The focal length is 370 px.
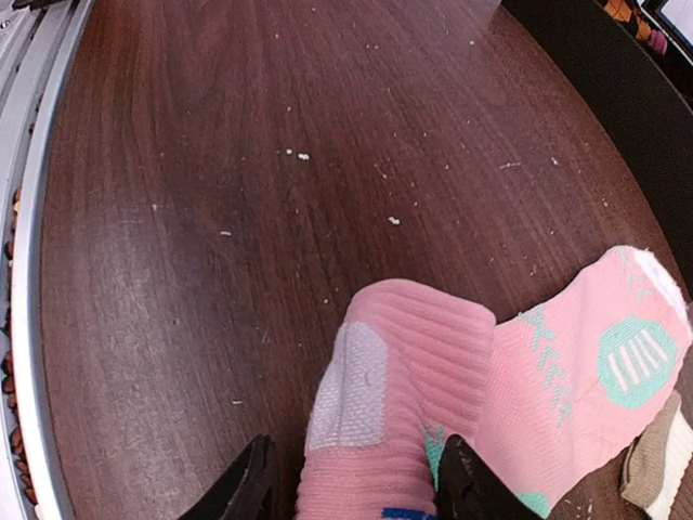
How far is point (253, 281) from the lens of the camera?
0.135m

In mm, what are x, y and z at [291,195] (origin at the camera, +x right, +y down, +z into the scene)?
(-26, -26, 153)

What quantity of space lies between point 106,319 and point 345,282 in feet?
0.310

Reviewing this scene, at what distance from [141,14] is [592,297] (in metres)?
0.328

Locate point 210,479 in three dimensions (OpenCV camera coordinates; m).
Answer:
(-0.048, 0.075, 0.102)

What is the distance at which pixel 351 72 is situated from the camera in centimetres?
19.7

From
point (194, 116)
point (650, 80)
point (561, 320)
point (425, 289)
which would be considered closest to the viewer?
point (425, 289)

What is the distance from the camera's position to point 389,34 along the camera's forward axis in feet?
0.739

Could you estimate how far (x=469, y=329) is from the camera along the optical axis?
0.108m

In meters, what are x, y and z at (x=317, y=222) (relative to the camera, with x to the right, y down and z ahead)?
(-0.014, -0.014, 0.151)

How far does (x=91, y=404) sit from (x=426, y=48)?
278 millimetres

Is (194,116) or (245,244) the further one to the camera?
(194,116)

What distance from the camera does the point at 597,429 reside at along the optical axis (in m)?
0.130

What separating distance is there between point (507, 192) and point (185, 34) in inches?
8.52

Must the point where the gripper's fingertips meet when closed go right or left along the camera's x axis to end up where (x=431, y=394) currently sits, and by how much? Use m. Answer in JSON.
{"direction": "right", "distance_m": 0.022}

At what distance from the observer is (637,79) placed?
20.6cm

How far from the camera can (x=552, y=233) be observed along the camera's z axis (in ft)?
0.594

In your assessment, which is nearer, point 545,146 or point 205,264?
point 205,264

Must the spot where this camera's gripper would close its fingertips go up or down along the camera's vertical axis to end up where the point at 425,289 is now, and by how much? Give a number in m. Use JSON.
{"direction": "up", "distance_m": 0.044}

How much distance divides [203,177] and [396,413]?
122 mm

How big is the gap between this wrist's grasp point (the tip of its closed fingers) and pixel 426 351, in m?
0.036

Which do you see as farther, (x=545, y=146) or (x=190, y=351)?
(x=545, y=146)

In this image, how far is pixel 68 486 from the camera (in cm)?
8.6

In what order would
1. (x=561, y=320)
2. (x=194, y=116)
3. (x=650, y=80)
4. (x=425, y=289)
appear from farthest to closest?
(x=650, y=80) > (x=194, y=116) > (x=561, y=320) > (x=425, y=289)

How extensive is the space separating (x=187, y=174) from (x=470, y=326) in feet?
0.420

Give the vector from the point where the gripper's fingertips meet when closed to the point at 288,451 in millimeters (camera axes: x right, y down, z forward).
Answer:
(-23, 12, 20)

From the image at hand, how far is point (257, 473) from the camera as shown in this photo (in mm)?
75
